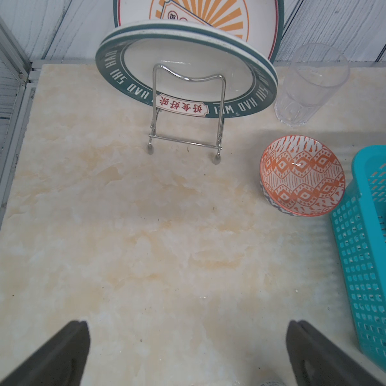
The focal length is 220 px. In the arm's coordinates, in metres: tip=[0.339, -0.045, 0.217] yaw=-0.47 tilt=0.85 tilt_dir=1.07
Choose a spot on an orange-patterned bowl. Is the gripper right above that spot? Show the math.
Orange-patterned bowl: pixel (301, 175)
Going straight down, the gripper lands at: (176, 305)
Gap right in the image ~ 0.194 m
Gap up in the image ~ 0.175 m
Image right, in the arm's axes = (cos(yaw), sin(yaw)) = (cos(-0.47), sin(-0.47)) = (0.892, -0.453)
Image up, in the arm's axes = (-sin(yaw), cos(yaw)) = (0.453, 0.892)
Move = gap right * image right + gap up * image up = 0.194 * (0.892, -0.453) + 0.175 * (0.453, 0.892) = (0.252, 0.068) m
Target = tip + move = (0.339, -0.045) + (0.252, 0.068) = (0.591, 0.023) m
Length of the move = sqrt(0.252**2 + 0.068**2) = 0.261 m
Lined up (within 0.02 m)? 0.261 >= 0.02, so no
